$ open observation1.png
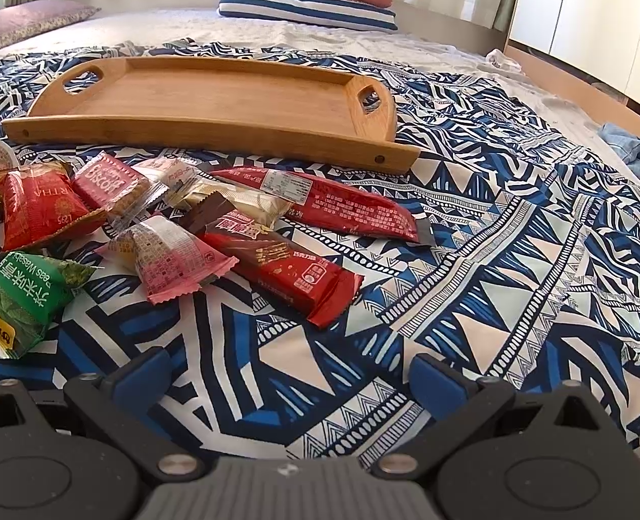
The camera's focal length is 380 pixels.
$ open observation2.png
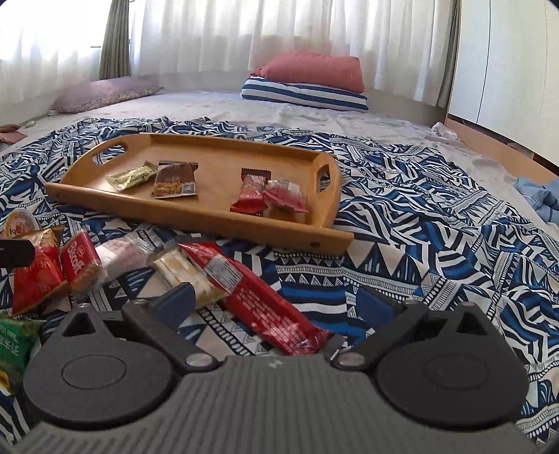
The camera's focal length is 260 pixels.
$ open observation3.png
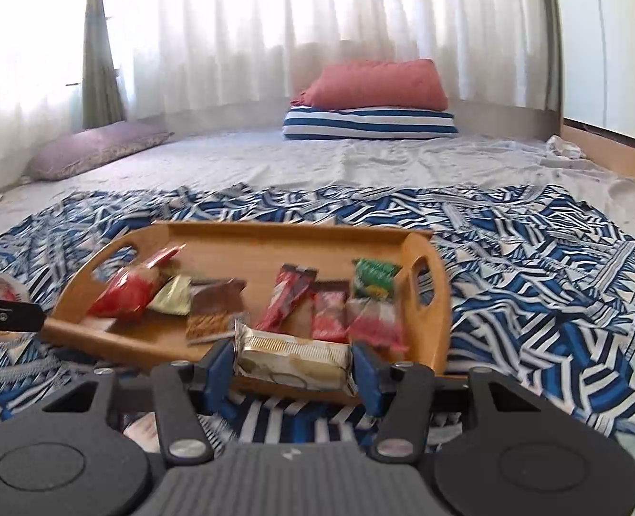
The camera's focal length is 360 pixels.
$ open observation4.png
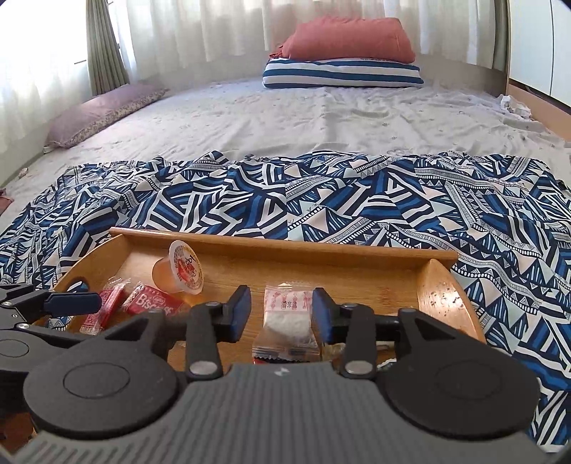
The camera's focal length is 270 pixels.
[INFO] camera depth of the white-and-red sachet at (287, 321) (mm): 175
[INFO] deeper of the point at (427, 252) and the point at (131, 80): point at (131, 80)
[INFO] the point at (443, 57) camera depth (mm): 994
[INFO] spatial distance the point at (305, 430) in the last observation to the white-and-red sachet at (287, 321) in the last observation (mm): 140
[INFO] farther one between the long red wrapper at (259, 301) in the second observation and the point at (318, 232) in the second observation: point at (318, 232) in the second observation
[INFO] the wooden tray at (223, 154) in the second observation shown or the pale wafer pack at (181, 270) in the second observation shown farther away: wooden tray
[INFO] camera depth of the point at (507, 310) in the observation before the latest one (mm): 291
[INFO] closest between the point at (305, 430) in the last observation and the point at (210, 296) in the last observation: point at (305, 430) in the last observation
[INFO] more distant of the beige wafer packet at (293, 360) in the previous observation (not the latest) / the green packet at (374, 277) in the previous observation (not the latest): green packet
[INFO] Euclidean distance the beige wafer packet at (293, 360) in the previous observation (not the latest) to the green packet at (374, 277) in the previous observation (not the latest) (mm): 194
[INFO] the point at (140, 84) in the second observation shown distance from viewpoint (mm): 1357
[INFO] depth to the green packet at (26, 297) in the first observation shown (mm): 126
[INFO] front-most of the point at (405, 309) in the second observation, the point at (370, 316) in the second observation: point at (405, 309) in the second observation
